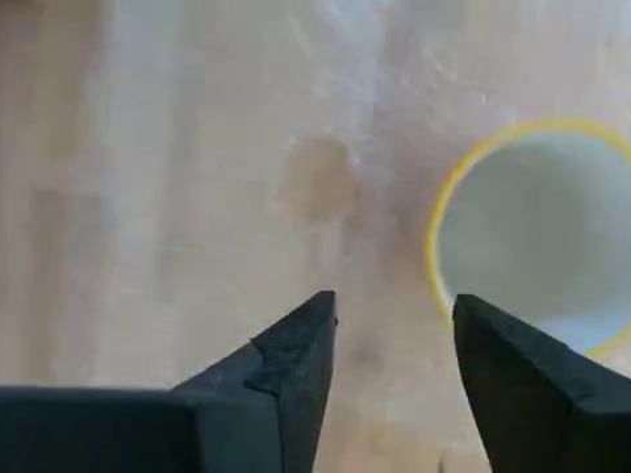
[request] For this image, determine the depth of the point at (159, 126). (Unit: centimeters) Reply in plain English.
[reply] The camera sees the point at (159, 126) at a depth of 27.1 cm.
[request] Hey, which is nearer the camera, the point at (360, 150) or the point at (326, 422)? Reply in plain English.
[reply] Of the point at (360, 150) and the point at (326, 422), the lower depth value goes to the point at (326, 422).
[request] Say the depth of the point at (538, 279). (Unit: centimeters) Reply in plain English.
[reply] From the viewpoint of this photo, the point at (538, 279) is 25.4 cm away.
[request] the depth at the point at (425, 430), in centimeters? Reply in plain English.
[reply] The range from the camera to the point at (425, 430) is 27.3 cm.
[request] How far does the camera sit from the point at (370, 407), in centimeters? Reply in plain English.
[reply] From the viewpoint of this photo, the point at (370, 407) is 27.6 cm away.
[request] Depth reading at the point at (393, 121), in centimeters? Reply in plain English.
[reply] The distance from the camera to the point at (393, 121) is 25.6 cm.
